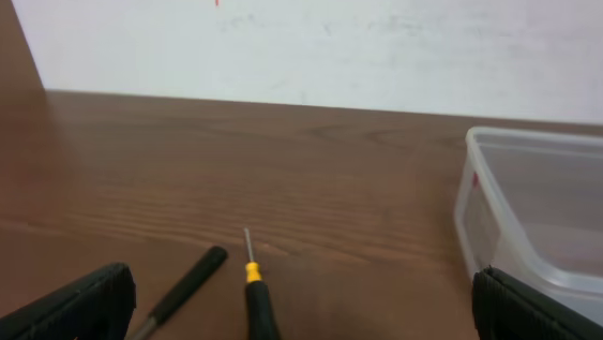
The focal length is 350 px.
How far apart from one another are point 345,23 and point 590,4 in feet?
1.127

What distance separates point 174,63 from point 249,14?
0.524 feet

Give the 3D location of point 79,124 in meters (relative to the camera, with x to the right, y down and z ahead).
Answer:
(-0.342, -0.070, 0.534)

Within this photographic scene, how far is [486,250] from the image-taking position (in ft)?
0.856

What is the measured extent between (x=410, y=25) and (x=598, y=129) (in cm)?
35.8

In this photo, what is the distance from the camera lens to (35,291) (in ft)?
0.937

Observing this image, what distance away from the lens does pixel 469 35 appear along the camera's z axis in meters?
0.512

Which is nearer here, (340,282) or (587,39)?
(340,282)

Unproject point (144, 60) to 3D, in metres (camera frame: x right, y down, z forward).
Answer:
(-0.270, -0.187, 0.591)

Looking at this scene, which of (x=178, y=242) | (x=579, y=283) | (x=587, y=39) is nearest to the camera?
(x=579, y=283)

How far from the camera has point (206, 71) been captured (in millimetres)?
589

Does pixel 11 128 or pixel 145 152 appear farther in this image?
pixel 11 128

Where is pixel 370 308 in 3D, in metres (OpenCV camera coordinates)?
(0.055, 0.111, 0.280)

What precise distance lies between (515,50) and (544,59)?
0.158ft

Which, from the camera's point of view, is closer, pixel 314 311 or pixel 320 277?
pixel 314 311

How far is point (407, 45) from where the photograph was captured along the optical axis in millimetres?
529

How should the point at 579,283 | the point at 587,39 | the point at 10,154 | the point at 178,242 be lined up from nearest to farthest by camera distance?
the point at 579,283 → the point at 178,242 → the point at 10,154 → the point at 587,39

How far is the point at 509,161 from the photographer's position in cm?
33.4

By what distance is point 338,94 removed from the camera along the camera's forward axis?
586 millimetres

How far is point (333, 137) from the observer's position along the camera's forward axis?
51.5 centimetres

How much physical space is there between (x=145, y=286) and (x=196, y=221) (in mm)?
84

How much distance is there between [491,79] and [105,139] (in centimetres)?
59.4

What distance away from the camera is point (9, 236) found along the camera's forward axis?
0.335 m
